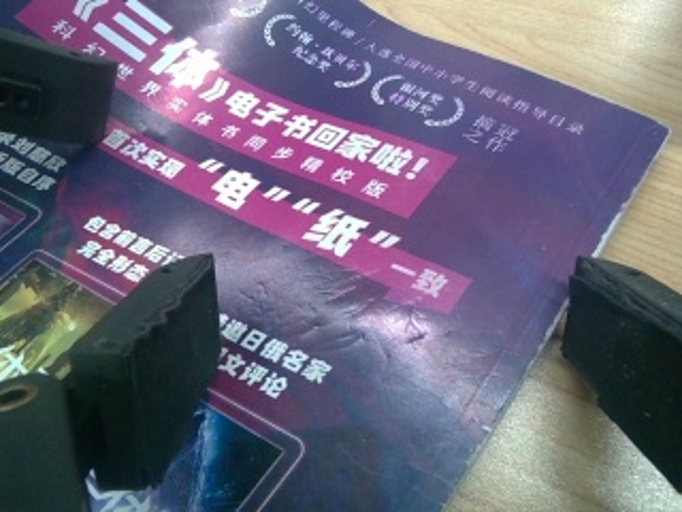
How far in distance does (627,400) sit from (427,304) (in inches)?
1.63

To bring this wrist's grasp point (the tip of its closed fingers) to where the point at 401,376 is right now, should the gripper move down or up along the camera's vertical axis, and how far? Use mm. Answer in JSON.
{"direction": "down", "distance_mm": 18}

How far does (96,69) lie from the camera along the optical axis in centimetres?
12.5

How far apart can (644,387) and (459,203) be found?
0.058m

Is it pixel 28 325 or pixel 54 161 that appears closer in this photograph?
pixel 28 325

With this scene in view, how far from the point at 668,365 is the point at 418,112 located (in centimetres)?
9.0

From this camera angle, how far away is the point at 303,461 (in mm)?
88

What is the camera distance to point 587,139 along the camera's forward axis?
4.68 inches

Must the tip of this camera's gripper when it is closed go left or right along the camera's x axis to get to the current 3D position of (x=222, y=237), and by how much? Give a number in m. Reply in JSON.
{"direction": "left", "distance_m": 0.041}

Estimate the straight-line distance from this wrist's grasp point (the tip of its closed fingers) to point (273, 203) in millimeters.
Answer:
36

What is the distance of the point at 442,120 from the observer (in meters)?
0.128

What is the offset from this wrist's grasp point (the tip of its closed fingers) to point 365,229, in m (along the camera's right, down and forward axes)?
(-0.006, -0.013, 0.000)

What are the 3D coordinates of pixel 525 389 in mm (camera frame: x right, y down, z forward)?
(39, 28, 97)

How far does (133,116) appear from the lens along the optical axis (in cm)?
14.1

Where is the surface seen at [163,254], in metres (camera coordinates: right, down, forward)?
(-0.044, 0.000, 0.116)

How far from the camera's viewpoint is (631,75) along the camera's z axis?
0.141 meters

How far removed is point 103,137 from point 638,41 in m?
0.172

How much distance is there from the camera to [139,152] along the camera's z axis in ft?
0.440

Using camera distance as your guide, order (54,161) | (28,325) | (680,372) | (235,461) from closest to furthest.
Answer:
(680,372)
(235,461)
(28,325)
(54,161)

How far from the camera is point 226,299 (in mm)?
107

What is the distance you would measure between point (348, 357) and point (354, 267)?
0.021 metres

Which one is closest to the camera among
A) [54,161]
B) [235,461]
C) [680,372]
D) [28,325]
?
[680,372]

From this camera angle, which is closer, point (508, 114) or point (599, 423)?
point (599, 423)

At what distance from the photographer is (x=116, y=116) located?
0.464 feet

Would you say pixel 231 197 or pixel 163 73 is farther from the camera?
pixel 163 73

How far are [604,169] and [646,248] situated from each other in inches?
0.86

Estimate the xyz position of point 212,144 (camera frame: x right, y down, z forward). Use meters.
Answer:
(-0.037, -0.032, 0.133)
